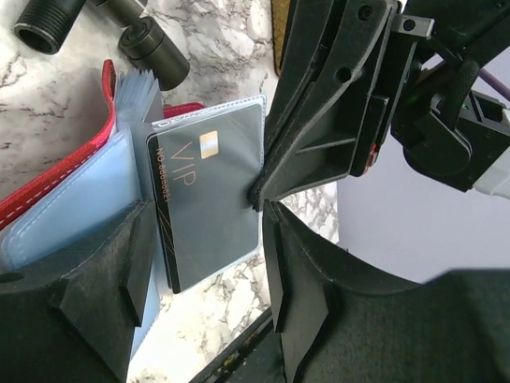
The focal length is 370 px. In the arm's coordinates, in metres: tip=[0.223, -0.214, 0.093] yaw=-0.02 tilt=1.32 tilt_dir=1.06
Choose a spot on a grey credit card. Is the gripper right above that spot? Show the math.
Grey credit card: at (206, 160)
Going straight down, the gripper lands at: (186, 209)
Offset right in the picture ≈ 0.000 m
Offset up in the picture ≈ 0.020 m
Picture right, in the arm's axes = (cos(yaw), sin(yaw)) = (cos(-0.02), sin(-0.02)) = (1.000, -0.020)
Picture up, in the arm's axes = (-sin(yaw), cos(yaw)) = (0.020, 1.000)
Move = offset right × picture right + offset up × picture up = 0.000 × (1.000, -0.020) + 0.020 × (0.020, 1.000) = (0.000, 0.020) m
Target = tip + move = (0.223, -0.214) + (0.000, 0.020) = (0.223, -0.194) m
Distance to move = √(0.000² + 0.020²) = 0.02000 m
Lined up (within 0.02 m)? 0.02000 ≥ 0.02, so no
